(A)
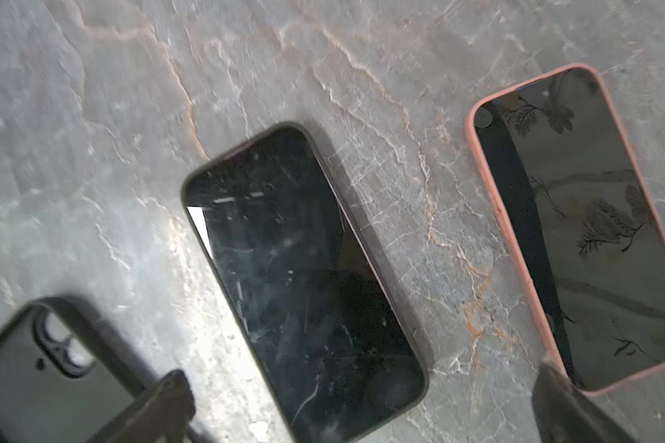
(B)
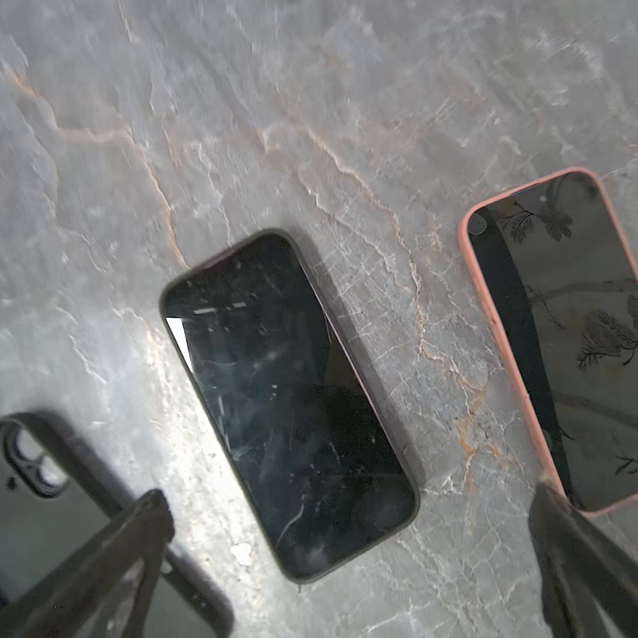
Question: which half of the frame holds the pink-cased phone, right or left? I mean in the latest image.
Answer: right

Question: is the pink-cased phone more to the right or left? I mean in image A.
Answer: right

